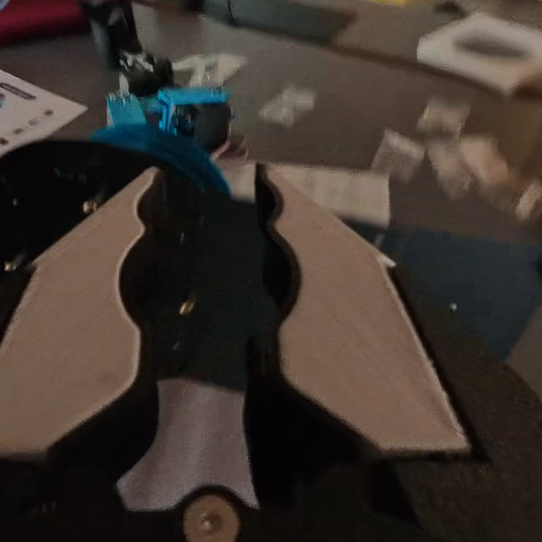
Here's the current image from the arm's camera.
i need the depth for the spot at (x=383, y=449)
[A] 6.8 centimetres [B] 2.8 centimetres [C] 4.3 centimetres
A
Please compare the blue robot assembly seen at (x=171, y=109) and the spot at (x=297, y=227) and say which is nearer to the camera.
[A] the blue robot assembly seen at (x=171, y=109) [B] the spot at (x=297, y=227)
B
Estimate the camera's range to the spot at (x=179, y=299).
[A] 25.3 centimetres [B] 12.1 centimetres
A
